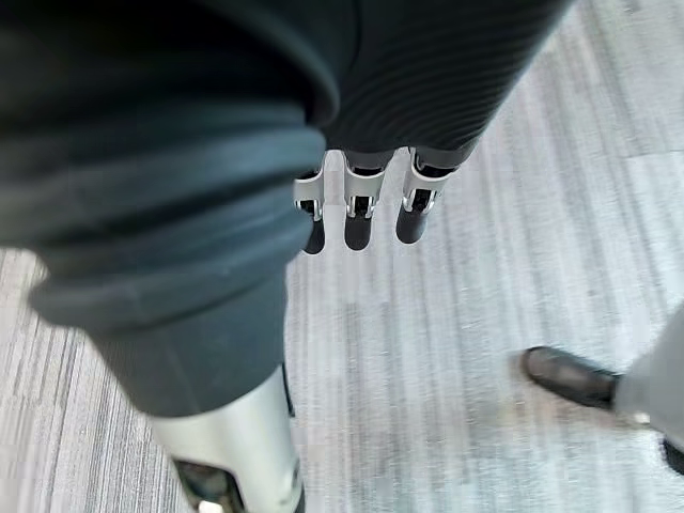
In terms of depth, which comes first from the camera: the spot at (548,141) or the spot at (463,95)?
the spot at (463,95)
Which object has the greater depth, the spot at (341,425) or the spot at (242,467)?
the spot at (341,425)
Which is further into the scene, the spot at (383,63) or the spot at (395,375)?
the spot at (395,375)
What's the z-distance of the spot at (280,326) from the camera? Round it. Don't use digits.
seven centimetres
